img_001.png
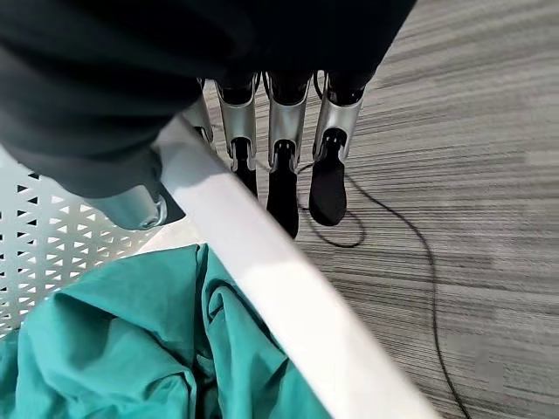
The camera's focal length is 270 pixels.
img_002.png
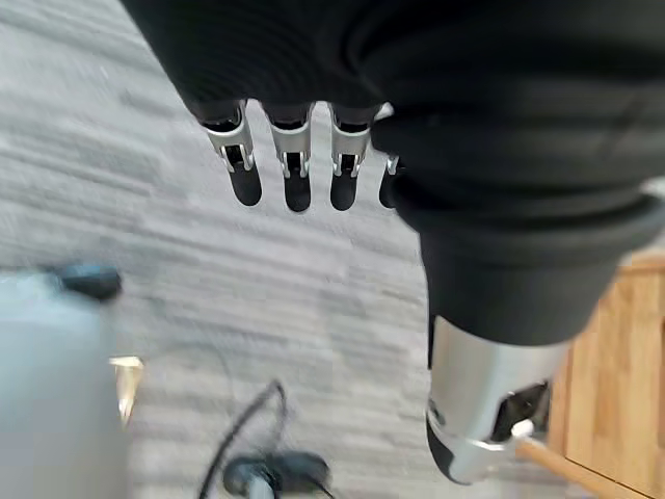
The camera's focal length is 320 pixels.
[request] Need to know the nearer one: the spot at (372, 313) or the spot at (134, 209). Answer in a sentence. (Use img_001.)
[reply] From the camera's viewpoint, the closer of the spot at (372, 313) and the spot at (134, 209) is the spot at (134, 209).
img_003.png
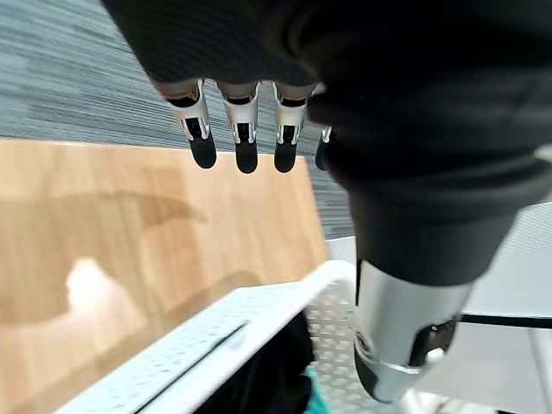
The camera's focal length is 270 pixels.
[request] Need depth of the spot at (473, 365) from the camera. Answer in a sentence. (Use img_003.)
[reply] The camera is separated from the spot at (473, 365) by 50.4 cm.
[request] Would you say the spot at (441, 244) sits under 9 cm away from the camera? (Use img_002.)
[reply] Yes
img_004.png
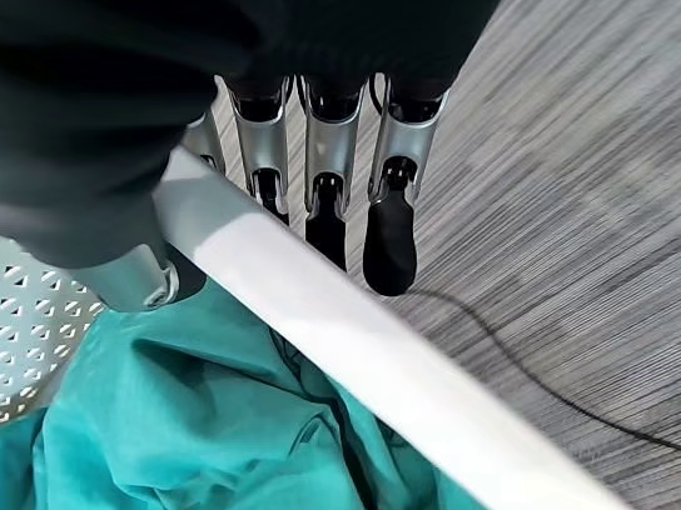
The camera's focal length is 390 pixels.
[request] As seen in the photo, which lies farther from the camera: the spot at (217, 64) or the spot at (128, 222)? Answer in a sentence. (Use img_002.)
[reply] Between the spot at (217, 64) and the spot at (128, 222), the one lying at greater depth is the spot at (128, 222).
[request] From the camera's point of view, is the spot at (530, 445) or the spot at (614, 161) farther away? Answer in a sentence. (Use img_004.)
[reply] Of the spot at (614, 161) and the spot at (530, 445), the one with the larger depth is the spot at (614, 161).
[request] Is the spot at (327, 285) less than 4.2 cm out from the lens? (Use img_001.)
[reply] No
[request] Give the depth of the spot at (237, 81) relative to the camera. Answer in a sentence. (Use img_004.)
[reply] The distance from the camera to the spot at (237, 81) is 10.2 cm.
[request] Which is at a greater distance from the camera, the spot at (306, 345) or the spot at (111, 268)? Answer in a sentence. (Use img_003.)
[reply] Of the spot at (306, 345) and the spot at (111, 268), the one sitting further away is the spot at (306, 345).
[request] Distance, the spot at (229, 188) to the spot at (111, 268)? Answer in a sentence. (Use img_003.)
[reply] As the crow flies, the spot at (229, 188) to the spot at (111, 268) is 14.4 cm.
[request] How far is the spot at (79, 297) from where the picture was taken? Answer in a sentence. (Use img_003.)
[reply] The spot at (79, 297) has a depth from the camera of 21.3 cm.
